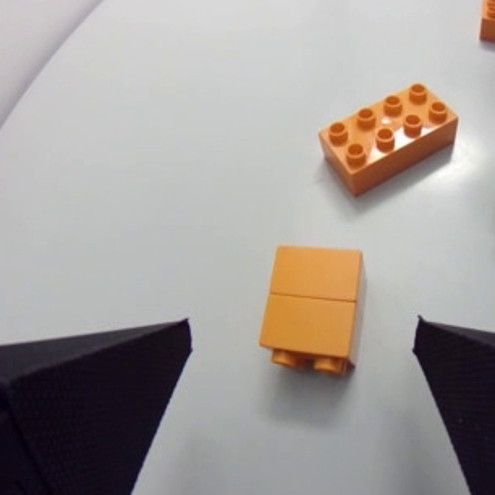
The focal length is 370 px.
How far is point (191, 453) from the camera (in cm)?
13.6
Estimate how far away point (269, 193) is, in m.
0.186
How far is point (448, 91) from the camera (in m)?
0.191
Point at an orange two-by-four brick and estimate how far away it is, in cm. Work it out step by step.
Pixel: (308, 327)
Endpoints: (267, 303), (357, 313)
Size in the image = √((357 - 267)² + (313 - 303)²) = 91 px
Real size ≈ 3.1 cm
Depth = focal length × real size / size in the image = 370 × 3.1 / 91 = 12.6 cm
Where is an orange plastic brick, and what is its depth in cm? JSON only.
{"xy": [398, 130], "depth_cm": 16.3}
